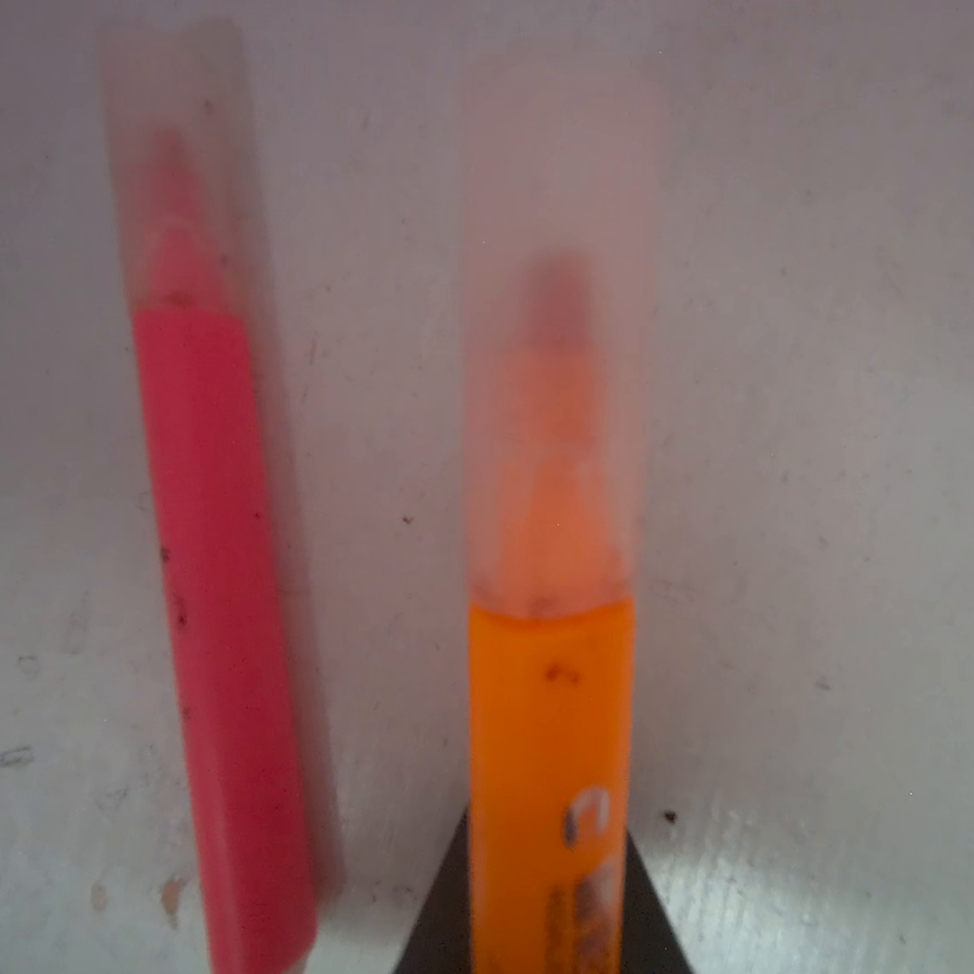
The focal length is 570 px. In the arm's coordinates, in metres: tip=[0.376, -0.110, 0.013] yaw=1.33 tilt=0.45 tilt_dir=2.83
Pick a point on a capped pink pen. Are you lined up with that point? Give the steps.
Capped pink pen: at (228, 619)
Going straight down, the gripper lands at: (533, 825)
Gap right in the picture ≈ -0.044 m
Gap up in the picture ≈ 0.034 m
Picture right, in the arm's axes = (cos(yaw), sin(yaw)) = (cos(1.33), sin(1.33)) = (0.238, 0.971)
Picture up, in the arm's axes = (-sin(yaw), cos(yaw)) = (-0.971, 0.238)
Move = gap right · picture right + gap up · picture up = -0.044 · (0.238, 0.971) + 0.034 · (-0.971, 0.238) = (-0.043, -0.035) m
Goal = tip + move = (0.376, -0.110) + (-0.043, -0.035) = (0.333, -0.145) m
Distance to move = √((-0.043)² + (-0.035)²) = 0.055 m
Lined up (within 0.02 m)? 0.055 ≥ 0.02, so no
